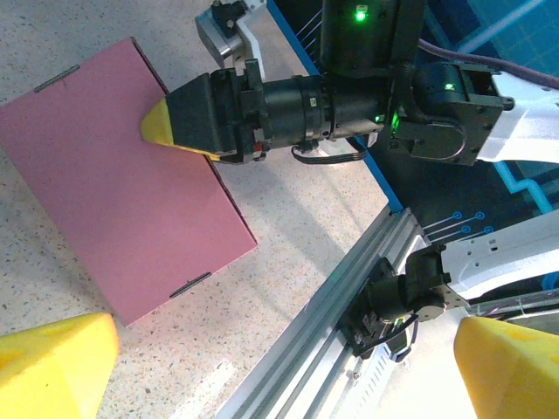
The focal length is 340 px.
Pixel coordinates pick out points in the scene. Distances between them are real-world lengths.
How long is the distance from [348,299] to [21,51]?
509mm

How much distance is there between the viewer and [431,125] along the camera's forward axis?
0.812 feet

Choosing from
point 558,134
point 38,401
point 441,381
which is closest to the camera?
point 38,401

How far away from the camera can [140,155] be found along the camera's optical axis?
10.54 inches

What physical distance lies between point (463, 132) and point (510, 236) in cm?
22.4

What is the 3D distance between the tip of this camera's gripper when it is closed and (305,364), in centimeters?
36.5

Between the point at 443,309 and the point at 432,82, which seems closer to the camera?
the point at 432,82

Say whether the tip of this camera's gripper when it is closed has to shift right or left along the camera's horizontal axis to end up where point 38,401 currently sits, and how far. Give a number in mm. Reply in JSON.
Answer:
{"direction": "left", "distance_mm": 49}

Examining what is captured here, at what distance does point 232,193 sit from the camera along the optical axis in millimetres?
452

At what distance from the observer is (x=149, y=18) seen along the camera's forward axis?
479mm

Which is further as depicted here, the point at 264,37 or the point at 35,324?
the point at 264,37

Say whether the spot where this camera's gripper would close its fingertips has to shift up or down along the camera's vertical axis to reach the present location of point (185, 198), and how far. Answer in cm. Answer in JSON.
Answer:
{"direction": "up", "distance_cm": 4.3}

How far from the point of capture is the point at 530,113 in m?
0.248

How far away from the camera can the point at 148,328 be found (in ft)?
1.034

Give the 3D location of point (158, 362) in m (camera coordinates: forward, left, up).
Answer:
(0.310, 0.111, -0.141)

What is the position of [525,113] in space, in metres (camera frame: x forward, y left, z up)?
(0.248, -0.181, 0.071)

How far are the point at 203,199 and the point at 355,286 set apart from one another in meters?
0.355

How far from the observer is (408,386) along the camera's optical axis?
0.537 metres

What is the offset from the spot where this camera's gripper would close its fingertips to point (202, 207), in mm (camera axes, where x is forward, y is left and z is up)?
(184, 64, 36)

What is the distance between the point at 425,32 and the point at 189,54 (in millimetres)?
452

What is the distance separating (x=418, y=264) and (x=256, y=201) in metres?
0.246

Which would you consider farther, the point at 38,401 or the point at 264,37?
the point at 264,37

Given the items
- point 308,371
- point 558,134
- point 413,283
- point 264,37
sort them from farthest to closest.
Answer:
point 264,37, point 413,283, point 308,371, point 558,134

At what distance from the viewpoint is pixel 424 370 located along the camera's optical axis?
585mm

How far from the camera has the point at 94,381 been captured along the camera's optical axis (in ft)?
0.278

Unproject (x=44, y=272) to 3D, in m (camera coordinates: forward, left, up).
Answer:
(0.279, 0.195, -0.053)

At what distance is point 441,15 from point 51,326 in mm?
754
